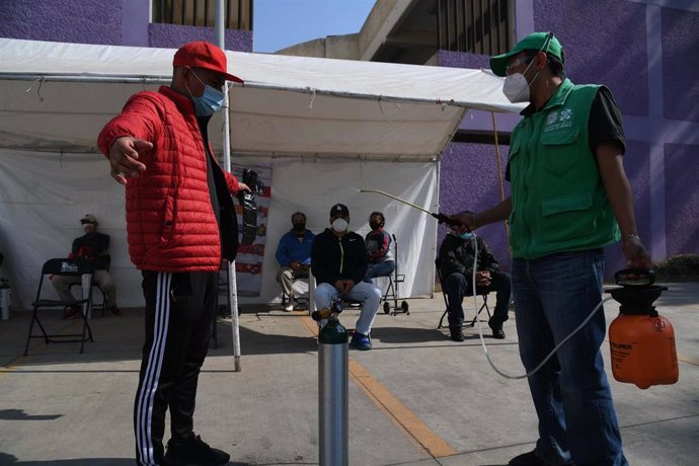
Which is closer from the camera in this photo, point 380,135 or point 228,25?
point 380,135

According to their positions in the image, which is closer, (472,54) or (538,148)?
(538,148)

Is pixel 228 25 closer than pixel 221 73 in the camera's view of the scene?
No

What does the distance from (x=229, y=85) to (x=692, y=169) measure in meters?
11.4

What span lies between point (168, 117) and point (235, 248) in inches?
31.6

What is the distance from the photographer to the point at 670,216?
11492 millimetres

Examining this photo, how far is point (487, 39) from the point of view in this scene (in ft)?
37.3

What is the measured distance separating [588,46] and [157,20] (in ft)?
29.1

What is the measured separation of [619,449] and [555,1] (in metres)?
11.2

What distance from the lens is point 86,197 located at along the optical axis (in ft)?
25.3

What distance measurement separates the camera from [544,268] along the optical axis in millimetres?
2166

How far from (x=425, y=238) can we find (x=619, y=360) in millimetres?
6828

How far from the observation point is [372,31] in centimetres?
1591

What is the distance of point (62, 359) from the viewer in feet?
15.5

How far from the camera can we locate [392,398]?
3609 millimetres

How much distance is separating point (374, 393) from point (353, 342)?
4.89ft

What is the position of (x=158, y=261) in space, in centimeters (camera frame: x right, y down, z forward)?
(-85, 13, 227)

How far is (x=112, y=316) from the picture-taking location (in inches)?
286

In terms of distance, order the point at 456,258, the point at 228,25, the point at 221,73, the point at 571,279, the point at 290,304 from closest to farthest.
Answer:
the point at 571,279
the point at 221,73
the point at 456,258
the point at 290,304
the point at 228,25

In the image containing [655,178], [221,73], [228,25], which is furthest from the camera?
[655,178]

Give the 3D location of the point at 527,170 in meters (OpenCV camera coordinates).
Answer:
(0.79, -0.28, 2.26)

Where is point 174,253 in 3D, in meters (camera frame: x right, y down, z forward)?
(-0.78, 0.09, 2.28)

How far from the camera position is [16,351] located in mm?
5059
